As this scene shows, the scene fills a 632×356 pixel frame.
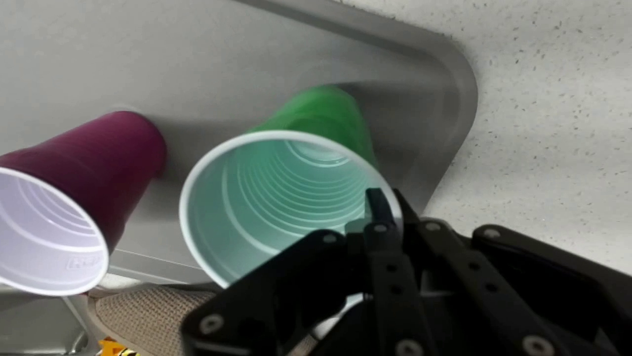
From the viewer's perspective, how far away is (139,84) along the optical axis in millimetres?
275

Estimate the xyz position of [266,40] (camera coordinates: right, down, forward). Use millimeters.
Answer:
(-37, -93, 252)

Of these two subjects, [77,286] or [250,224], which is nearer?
[250,224]

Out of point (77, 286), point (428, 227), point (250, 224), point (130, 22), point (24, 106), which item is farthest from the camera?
point (24, 106)

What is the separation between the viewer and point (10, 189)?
0.229 metres

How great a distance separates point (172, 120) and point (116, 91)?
45 millimetres

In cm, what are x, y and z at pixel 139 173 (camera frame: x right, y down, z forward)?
(-12.7, 0.0, 25.4)

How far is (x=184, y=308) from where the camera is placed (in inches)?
13.34

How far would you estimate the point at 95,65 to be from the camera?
0.269 metres

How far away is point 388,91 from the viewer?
10.49 inches

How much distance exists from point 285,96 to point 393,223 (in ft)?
0.564

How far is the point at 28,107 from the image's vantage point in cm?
29.0

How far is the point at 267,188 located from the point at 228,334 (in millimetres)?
140

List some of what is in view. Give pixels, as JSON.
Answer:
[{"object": "green cup", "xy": [321, 111]}]

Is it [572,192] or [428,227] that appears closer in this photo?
[428,227]

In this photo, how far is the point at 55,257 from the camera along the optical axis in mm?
239

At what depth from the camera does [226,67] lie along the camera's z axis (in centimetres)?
26.4

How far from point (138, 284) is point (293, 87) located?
0.946ft
